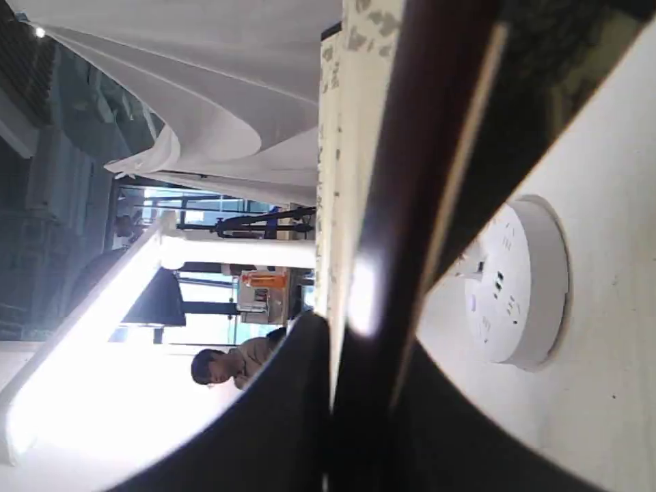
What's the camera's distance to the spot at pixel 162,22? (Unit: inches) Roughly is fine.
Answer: ~76 in
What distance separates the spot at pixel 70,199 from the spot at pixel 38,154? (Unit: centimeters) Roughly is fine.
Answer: ~57 cm
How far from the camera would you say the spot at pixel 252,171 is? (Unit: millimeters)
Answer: ~3045 mm
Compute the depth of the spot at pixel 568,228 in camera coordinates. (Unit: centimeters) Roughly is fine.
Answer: ~49 cm
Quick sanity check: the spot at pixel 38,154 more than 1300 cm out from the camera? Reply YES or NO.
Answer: NO
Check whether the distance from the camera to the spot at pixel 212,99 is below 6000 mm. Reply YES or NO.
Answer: YES
